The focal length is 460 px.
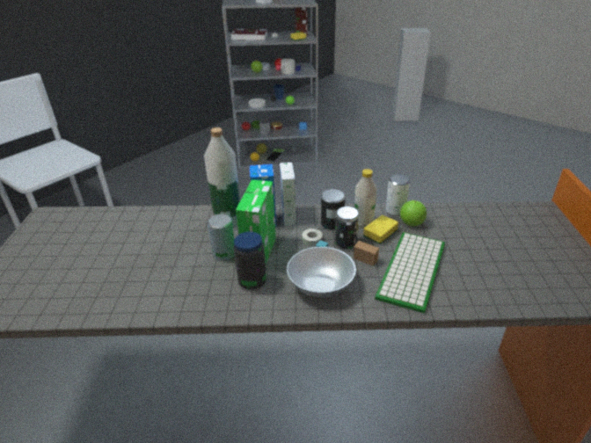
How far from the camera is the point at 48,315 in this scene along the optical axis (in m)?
1.163

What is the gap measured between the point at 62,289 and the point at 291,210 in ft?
2.159

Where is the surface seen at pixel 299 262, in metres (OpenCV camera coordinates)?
(0.012, 0.112, 1.245)

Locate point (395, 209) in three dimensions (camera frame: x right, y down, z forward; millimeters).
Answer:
(324, -38, 1460)

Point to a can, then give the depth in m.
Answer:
(331, 207), 1.368 m

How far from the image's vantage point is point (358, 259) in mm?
1296

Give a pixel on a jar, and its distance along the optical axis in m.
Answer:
(346, 228), 1.290 m

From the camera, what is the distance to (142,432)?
69.32 inches

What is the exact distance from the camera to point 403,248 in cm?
131.3

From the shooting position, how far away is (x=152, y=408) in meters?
1.840

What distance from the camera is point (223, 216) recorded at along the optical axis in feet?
4.202

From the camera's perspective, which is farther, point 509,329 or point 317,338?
point 317,338

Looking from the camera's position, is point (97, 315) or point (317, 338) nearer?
point (97, 315)

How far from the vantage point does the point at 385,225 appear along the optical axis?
1.380m

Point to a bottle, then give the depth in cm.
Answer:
(365, 199), 135.8 cm

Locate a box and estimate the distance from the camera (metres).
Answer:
(288, 193), 1.377 metres

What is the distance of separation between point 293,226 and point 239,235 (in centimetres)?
30.1

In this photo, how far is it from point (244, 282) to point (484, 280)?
0.648 metres

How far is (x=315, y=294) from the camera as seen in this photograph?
1126 millimetres

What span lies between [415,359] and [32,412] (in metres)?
1.558

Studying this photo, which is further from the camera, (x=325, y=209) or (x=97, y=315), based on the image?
(x=325, y=209)
